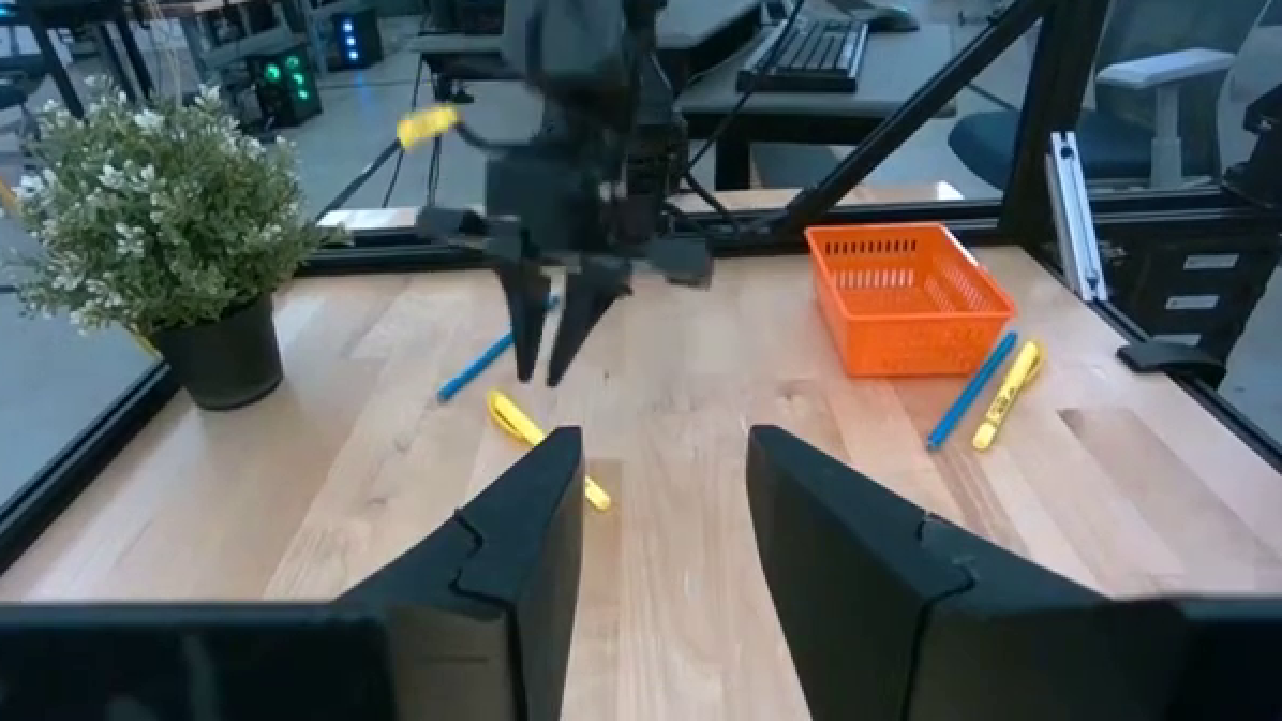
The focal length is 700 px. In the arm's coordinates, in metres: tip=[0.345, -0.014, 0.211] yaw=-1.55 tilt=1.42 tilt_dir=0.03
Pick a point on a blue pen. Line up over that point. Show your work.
Blue pen: pixel (479, 363)
Spot straight below the gripper: below the picture
Offset right in the picture: about -0.120 m
Offset up in the picture: about 0.373 m
Picture right, in the arm's axes = (cos(yaw), sin(yaw)) = (cos(-1.55), sin(-1.55)) = (0.021, -1.000)
Picture up, in the arm's axes = (-sin(yaw), cos(yaw)) = (1.000, 0.021)
Move = offset right * picture right + offset up * picture up = -0.120 * (0.021, -1.000) + 0.373 * (1.000, 0.021) = (0.370, 0.128) m
Target = tip + move = (0.345, -0.014) + (0.370, 0.128) = (0.715, 0.114) m
Length of the move = sqrt(0.370^2 + 0.128^2) = 0.392 m
Lined up before moving (within 0.02 m)? 0.392 >= 0.02, so no
